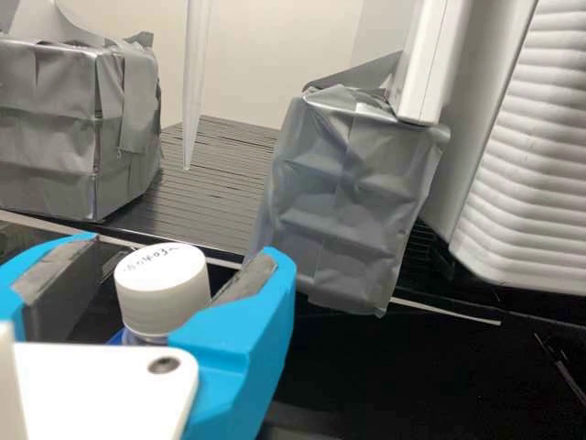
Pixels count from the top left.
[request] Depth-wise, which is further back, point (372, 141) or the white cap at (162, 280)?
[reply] Point (372, 141)
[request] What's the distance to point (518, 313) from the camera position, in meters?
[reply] 0.275 meters
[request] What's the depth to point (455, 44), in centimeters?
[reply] 19.1 centimeters
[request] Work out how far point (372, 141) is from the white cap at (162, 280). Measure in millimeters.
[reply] 125 millimeters
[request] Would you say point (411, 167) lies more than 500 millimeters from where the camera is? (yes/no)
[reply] No
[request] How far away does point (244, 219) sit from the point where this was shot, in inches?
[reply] 13.4 inches
